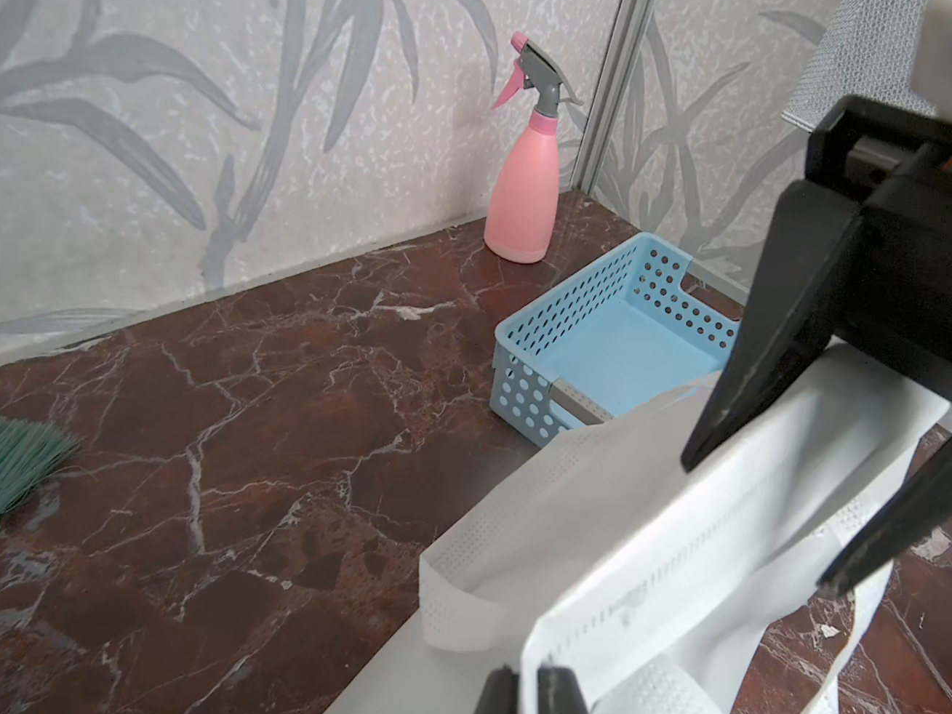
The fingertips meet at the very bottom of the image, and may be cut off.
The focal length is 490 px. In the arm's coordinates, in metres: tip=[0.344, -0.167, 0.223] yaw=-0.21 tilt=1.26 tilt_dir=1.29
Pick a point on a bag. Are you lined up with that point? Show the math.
Bag: at (622, 569)
Where the gripper would land if it went straight down: (531, 693)
Gap right in the image ≈ 0.019 m
Gap up in the image ≈ 0.022 m
Image right, in the arm's axes = (cos(yaw), sin(yaw)) = (cos(-0.21), sin(-0.21)) = (0.978, -0.208)
Image up, in the arm's axes = (-sin(yaw), cos(yaw)) = (0.208, 0.978)
Move = gap right × image right + gap up × image up = 0.019 × (0.978, -0.208) + 0.022 × (0.208, 0.978) = (0.023, 0.018) m
New position = tip + move = (0.344, -0.167) + (0.023, 0.018) = (0.367, -0.149) m
Length of the move = √(0.023² + 0.018²) = 0.029 m
Lined up (within 0.02 m)? 0.029 ≥ 0.02, so no
